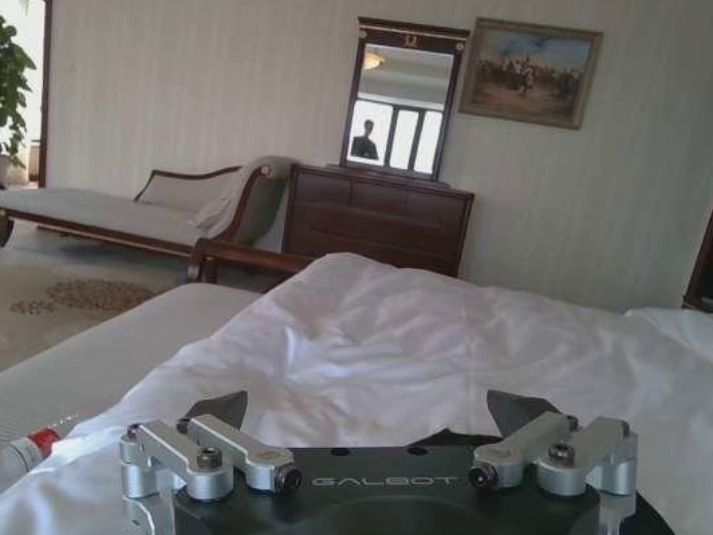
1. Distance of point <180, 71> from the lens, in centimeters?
roughly 373.4 centimeters
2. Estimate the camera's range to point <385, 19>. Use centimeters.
roughly 350.5 centimeters
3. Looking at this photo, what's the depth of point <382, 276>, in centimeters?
roughly 162.0 centimeters
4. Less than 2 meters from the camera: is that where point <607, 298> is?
no
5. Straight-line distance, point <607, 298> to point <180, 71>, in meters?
roughly 3.376 meters
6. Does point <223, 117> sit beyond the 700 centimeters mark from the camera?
no
